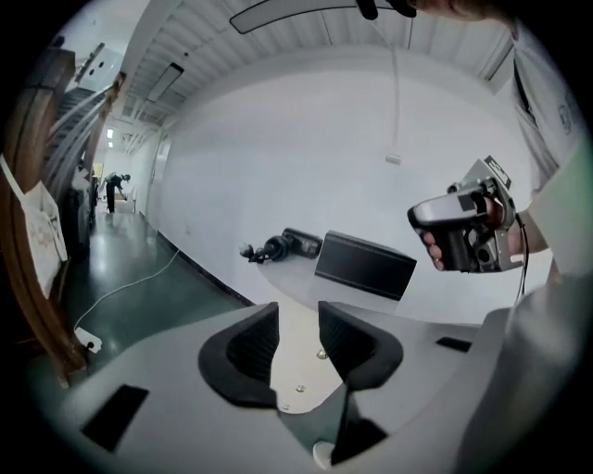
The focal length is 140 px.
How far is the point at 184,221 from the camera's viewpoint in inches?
54.70

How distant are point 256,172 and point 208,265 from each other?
1.004 metres

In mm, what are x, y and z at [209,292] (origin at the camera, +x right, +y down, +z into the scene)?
(-841, 539, 1149)

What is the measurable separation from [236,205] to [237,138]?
62.2cm

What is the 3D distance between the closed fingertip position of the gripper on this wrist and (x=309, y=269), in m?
0.217

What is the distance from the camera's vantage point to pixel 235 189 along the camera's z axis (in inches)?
41.62

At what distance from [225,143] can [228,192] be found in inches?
19.65

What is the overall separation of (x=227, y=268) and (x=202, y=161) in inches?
45.80

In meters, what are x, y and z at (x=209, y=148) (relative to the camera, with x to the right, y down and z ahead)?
(-0.923, -0.913, 1.177)

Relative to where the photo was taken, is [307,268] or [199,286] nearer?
[307,268]

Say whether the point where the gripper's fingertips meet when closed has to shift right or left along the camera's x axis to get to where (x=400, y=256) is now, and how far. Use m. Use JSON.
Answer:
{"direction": "right", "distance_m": 0.199}

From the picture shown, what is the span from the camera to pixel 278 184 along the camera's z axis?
91.3 cm

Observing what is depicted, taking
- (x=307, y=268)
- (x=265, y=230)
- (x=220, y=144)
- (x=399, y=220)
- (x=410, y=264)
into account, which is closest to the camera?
(x=410, y=264)

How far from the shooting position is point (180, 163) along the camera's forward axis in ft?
4.698

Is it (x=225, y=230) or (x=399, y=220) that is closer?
(x=399, y=220)

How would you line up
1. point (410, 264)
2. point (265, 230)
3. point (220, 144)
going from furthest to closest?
point (220, 144) > point (265, 230) > point (410, 264)

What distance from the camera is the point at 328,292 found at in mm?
246

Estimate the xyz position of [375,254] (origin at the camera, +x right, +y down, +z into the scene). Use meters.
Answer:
(0.154, 0.037, 0.256)

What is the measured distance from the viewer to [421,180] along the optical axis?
59.9 cm

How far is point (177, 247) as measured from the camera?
1.494m

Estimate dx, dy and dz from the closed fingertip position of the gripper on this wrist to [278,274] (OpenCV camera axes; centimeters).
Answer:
(-4.7, 2.4, 16.0)

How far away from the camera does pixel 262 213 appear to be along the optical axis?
973mm

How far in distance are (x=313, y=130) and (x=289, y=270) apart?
3.030ft

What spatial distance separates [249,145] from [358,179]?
0.877m

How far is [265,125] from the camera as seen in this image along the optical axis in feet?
3.025

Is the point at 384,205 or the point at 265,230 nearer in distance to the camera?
the point at 384,205

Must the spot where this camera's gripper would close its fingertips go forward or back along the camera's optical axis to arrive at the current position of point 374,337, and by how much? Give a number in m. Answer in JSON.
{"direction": "back", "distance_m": 0.056}
